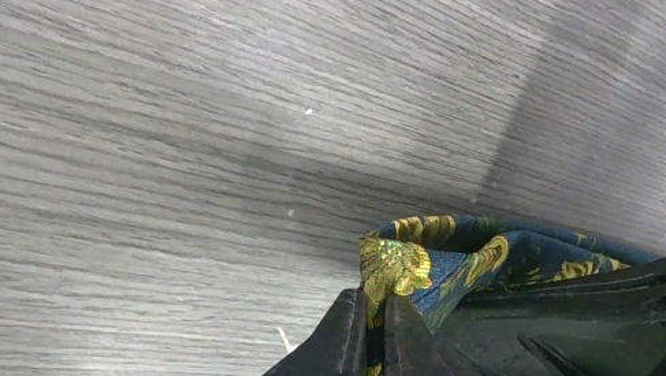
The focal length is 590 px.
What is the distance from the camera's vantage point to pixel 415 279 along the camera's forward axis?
5.81 inches

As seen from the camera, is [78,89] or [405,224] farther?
[405,224]

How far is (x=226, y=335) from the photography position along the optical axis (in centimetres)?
18.1

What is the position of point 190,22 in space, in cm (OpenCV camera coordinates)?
(-3.3, -3.9, 14.7)

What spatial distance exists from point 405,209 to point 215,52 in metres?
0.076

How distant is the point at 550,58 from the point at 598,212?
6.9 centimetres

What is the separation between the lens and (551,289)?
0.565 ft

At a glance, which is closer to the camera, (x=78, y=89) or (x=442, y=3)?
(x=78, y=89)

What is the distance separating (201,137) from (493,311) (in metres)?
0.096

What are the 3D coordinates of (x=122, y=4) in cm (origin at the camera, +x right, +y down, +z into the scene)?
(-4.7, -4.1, 14.1)

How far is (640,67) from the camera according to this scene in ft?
0.668

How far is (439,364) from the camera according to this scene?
0.092 meters

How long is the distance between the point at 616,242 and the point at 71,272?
0.647ft

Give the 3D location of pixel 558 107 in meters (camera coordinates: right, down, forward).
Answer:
(0.076, -0.027, 0.196)

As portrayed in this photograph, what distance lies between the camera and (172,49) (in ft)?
0.486

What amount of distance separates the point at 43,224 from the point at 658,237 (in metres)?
0.230

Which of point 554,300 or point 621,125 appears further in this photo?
point 621,125

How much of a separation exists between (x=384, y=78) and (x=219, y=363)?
0.100 metres

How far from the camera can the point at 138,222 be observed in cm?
16.0

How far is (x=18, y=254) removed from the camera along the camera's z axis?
15.2cm

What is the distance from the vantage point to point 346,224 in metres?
0.183

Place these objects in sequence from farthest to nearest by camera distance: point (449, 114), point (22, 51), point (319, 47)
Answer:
point (449, 114), point (319, 47), point (22, 51)

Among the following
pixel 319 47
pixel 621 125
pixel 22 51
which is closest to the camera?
pixel 22 51
